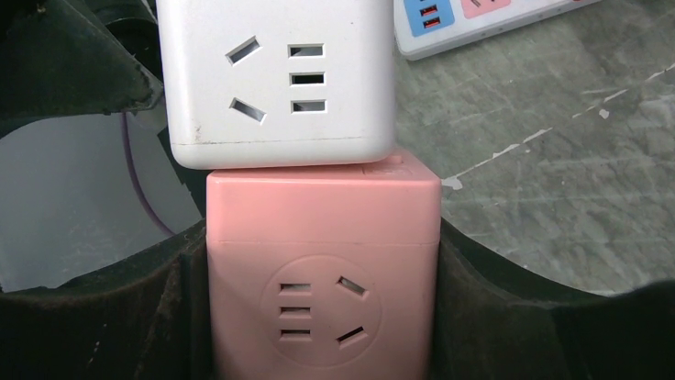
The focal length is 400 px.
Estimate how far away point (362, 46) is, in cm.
9.1
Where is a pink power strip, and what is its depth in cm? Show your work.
Pixel: (325, 232)
Edge pixels: (209, 265), (436, 265)
Apparent size = 436 − 209 = 227 px
Real size ≈ 5.6 cm
Depth = focal length × real size ÷ apparent size = 400 × 5.6 ÷ 227 = 9.9 cm
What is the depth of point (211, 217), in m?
0.097
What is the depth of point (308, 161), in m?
0.095
